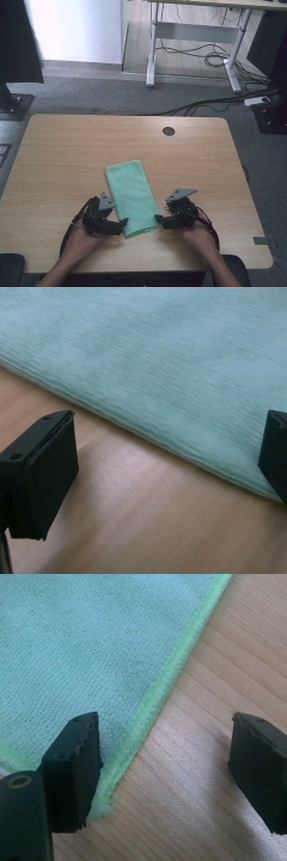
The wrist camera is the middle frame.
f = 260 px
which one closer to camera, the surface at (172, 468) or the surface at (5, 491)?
The surface at (5, 491)
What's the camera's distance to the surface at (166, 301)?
13.9 centimetres
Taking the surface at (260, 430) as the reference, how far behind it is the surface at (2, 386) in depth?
2.6 centimetres
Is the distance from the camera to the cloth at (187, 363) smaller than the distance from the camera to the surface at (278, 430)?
No
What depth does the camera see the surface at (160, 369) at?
11.5 centimetres
